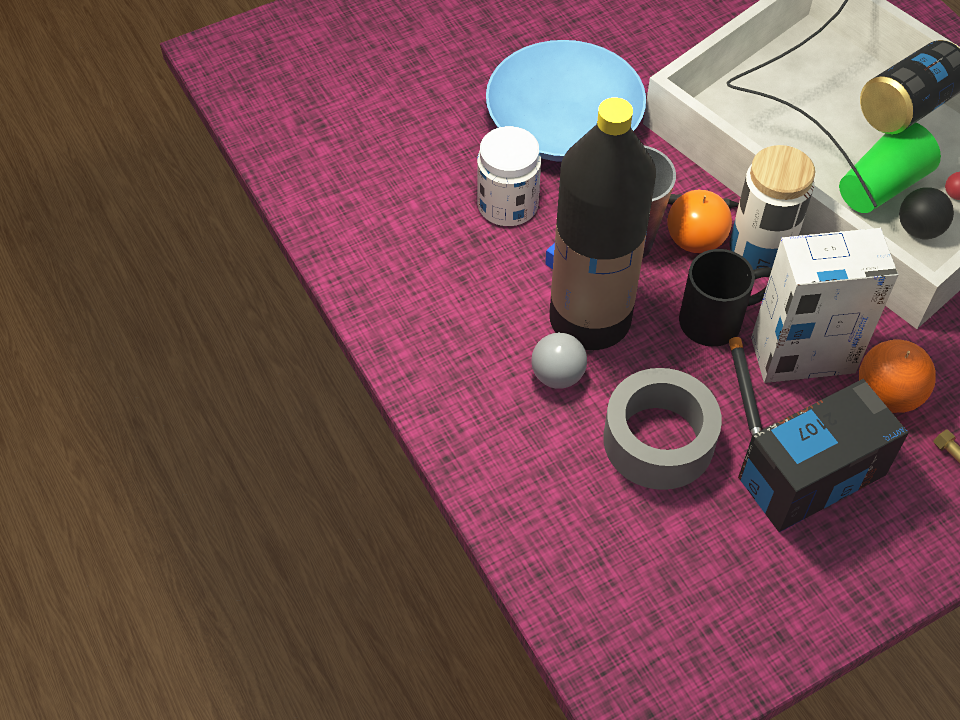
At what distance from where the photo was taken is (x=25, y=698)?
2.100m

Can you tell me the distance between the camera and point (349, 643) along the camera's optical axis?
215.1 cm

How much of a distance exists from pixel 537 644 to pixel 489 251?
457 millimetres

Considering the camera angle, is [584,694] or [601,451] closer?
[584,694]

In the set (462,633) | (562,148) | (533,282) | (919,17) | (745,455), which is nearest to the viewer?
(745,455)

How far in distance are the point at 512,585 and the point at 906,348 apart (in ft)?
1.494

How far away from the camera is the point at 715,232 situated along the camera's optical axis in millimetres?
1423

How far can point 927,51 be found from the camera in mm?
1471

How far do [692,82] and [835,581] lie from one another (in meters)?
0.624

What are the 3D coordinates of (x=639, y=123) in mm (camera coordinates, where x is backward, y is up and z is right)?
(-1574, 279, 188)

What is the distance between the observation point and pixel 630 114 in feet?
3.799

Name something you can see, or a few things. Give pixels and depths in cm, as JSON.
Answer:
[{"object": "can", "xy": [912, 87], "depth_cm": 142.7}]

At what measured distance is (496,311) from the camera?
1.424 m

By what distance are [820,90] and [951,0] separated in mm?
1602

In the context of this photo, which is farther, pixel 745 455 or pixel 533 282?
pixel 533 282

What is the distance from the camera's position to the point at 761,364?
4.514ft

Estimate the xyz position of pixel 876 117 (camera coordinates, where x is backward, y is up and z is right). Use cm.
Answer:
(-146.1, 26.6, 43.5)

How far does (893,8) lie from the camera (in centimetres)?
157.4
